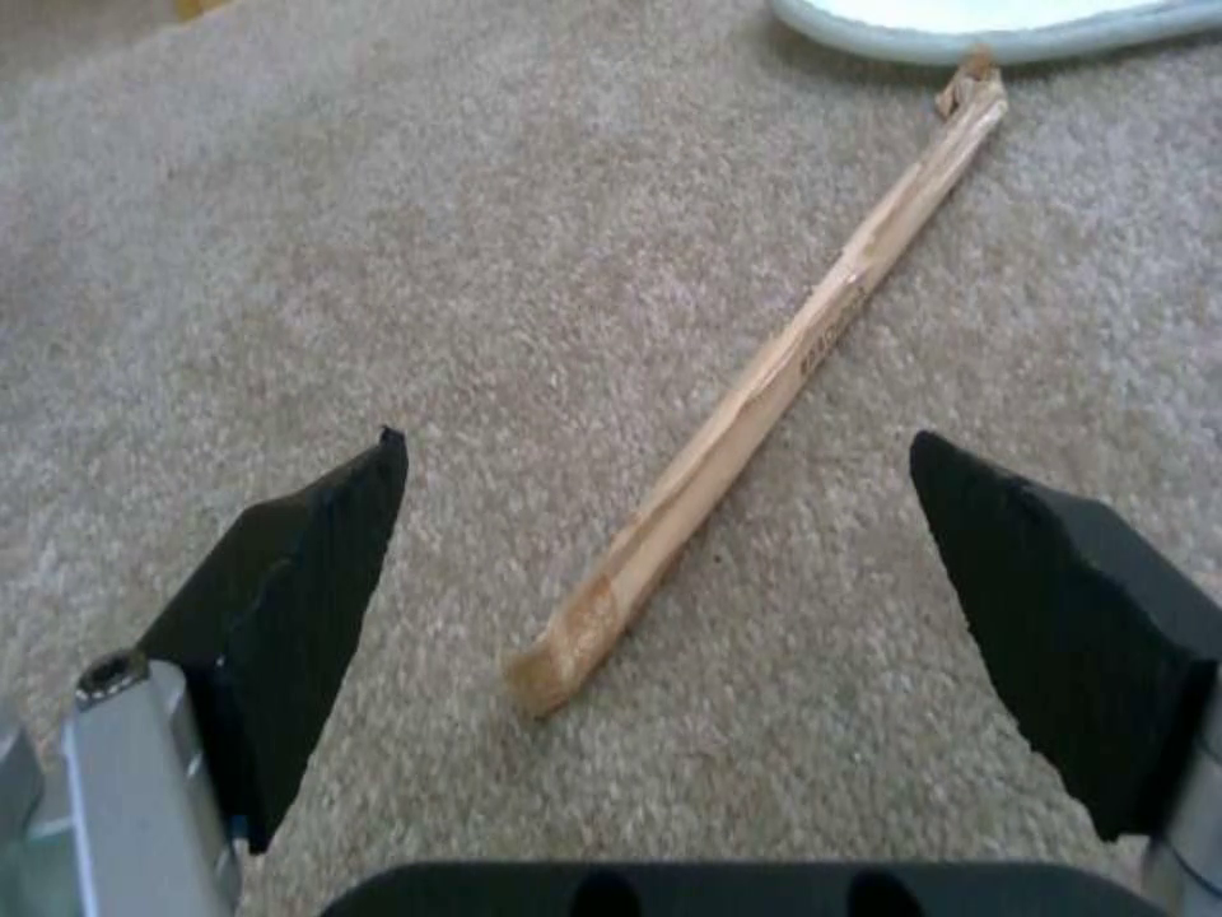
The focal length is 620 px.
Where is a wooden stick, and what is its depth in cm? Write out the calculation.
Pixel: (789, 357)
Opposite edges: (520, 707), (1001, 78)
Apparent size = √((1001 - 520)² + (707 - 78)²) = 792 px
Actual size ≈ 24.4 cm
Distance from the camera = focal length · actual size / apparent size = 620 · 24.4 / 792 = 19.1 cm
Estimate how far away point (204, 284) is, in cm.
27.8
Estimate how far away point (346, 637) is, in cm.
9.8
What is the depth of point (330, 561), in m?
0.094
